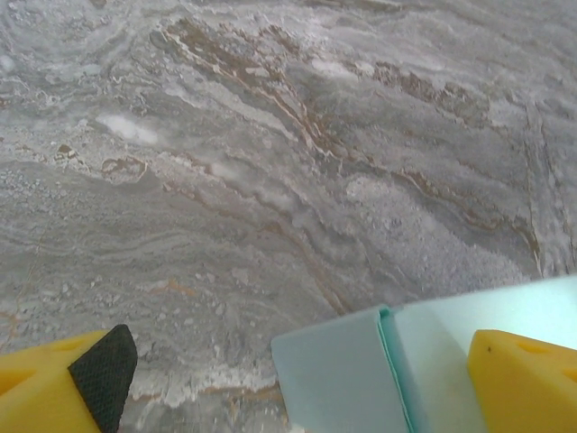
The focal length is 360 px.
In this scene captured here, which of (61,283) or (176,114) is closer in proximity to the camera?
(61,283)

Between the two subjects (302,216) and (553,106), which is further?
(553,106)

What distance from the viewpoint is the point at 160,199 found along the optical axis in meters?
0.189

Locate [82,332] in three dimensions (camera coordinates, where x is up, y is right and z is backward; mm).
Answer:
(-51, -93, -155)

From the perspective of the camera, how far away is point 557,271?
0.271 metres

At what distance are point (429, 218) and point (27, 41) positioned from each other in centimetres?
27.0

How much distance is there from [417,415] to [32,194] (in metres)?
0.187

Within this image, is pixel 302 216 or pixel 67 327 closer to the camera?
pixel 67 327

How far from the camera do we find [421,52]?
0.318m

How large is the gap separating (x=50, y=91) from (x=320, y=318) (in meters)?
0.193

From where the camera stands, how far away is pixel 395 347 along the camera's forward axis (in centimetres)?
9.4

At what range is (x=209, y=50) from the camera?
0.780 ft

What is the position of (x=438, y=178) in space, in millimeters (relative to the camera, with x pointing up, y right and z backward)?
(29, 110, -265)

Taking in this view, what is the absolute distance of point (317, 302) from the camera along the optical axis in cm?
19.7

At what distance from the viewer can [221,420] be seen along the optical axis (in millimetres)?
161

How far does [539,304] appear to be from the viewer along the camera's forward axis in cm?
11.1

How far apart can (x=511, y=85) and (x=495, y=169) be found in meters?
0.118
